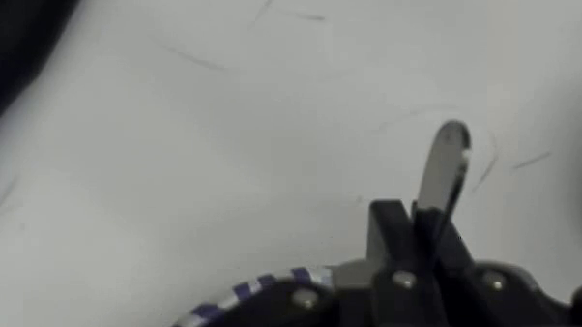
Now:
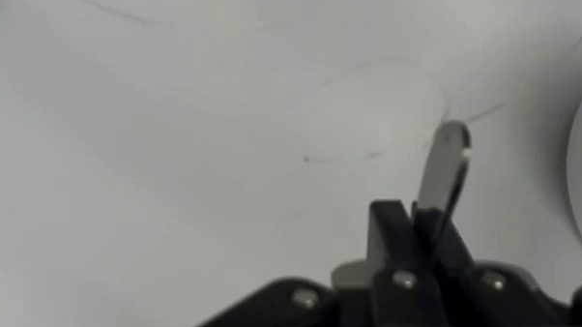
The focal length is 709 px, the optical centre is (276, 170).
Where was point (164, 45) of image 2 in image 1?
[233, 90]
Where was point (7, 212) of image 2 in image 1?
[86, 240]
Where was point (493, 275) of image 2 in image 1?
on the gripper
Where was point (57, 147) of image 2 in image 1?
[132, 182]
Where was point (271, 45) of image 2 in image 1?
[331, 92]
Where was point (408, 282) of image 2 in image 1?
on the gripper
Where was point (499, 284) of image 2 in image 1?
on the gripper
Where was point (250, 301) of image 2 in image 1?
on the gripper
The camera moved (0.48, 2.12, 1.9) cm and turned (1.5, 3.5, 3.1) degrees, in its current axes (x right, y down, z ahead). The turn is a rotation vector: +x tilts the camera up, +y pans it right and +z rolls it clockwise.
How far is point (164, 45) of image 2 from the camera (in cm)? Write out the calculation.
In image 1: (233, 90)
Lens distortion: small
Corrected for the turn = (233, 90) rotated by (-1.5, -3.5, -3.1) degrees = (186, 112)
Parallax in y = 112 - 45 = 67 px
Pixels from centre = 112 - 170 = -58 px
Depth = (focal length * move down - pixels from centre * move ahead) / parallax = (709 * 2.12 - (-58) * 1.9) / 67 = (1503.08 - (-110.2)) / 67 = 1613.28 / 67 = 24.1 cm
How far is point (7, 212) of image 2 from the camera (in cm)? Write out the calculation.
In image 1: (86, 240)
Lens distortion: small
Corrected for the turn = (86, 240) rotated by (-1.5, -3.5, -3.1) degrees = (43, 272)
Parallax in y = 272 - 212 = 60 px
Pixels from centre = 272 - 170 = 102 px
Depth = (focal length * move down - pixels from centre * move ahead) / parallax = (709 * 2.12 - 102 * 1.9) / 60 = (1503.08 - 193.8) / 60 = 1309.28 / 60 = 21.8 cm
